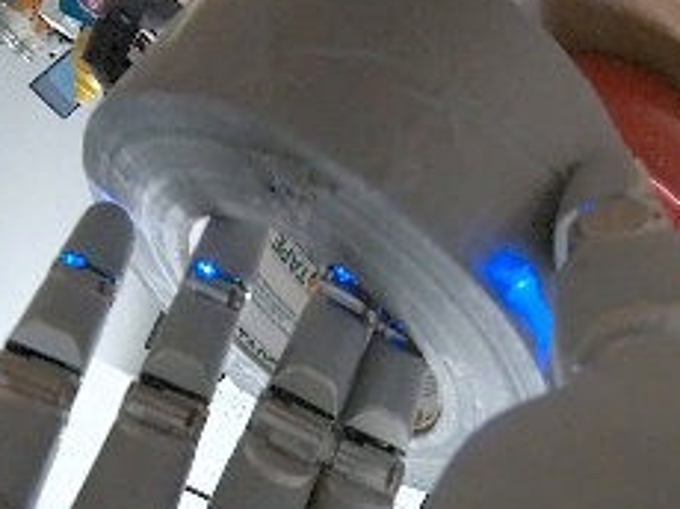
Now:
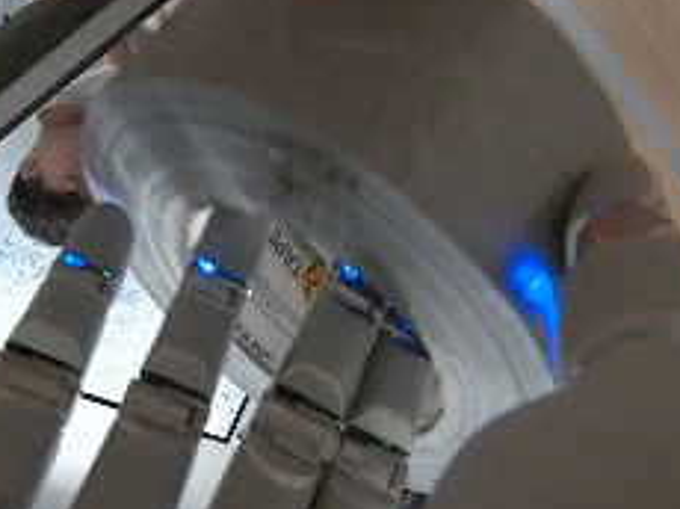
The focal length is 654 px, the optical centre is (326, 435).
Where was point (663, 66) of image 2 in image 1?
out of view
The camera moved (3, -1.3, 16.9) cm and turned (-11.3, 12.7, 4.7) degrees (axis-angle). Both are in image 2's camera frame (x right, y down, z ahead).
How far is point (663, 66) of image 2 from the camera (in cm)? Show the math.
Same point in image 1: out of view, so can't triangulate
Depth by eye ≈ 37.0 cm
